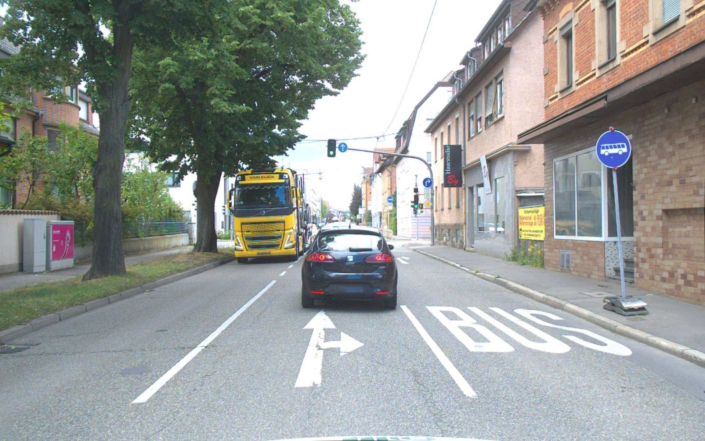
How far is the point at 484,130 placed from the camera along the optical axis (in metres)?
25.3

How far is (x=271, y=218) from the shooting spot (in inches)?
938

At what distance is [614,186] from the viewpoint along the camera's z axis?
549 inches

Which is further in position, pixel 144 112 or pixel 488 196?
pixel 488 196

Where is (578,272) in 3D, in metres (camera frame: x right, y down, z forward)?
(5.78, 1.38, 15.54)

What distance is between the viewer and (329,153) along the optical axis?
3660 cm

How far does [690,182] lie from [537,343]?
4959mm

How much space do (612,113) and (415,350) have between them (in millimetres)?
8450

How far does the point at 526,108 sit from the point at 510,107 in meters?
0.59

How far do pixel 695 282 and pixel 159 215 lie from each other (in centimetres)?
2868

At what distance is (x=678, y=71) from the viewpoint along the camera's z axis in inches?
374

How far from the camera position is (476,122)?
26975 millimetres

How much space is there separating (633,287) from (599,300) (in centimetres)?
191

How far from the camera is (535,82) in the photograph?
2146 centimetres

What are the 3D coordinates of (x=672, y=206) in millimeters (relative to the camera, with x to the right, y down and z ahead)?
(5883, -191, 11098)

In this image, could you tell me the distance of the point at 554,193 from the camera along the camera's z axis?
17.2 m

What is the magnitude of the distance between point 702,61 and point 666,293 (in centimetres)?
439

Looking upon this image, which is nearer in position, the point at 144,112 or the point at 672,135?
the point at 672,135

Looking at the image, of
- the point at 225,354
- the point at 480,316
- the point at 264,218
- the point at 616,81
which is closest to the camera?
the point at 225,354

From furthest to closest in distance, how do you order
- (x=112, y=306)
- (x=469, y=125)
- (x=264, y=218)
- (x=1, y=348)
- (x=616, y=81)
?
(x=469, y=125)
(x=264, y=218)
(x=616, y=81)
(x=112, y=306)
(x=1, y=348)

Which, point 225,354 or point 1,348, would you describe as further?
point 1,348

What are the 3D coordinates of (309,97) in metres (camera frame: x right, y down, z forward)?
(-2.15, -5.07, 26.37)

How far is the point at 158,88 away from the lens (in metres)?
21.5
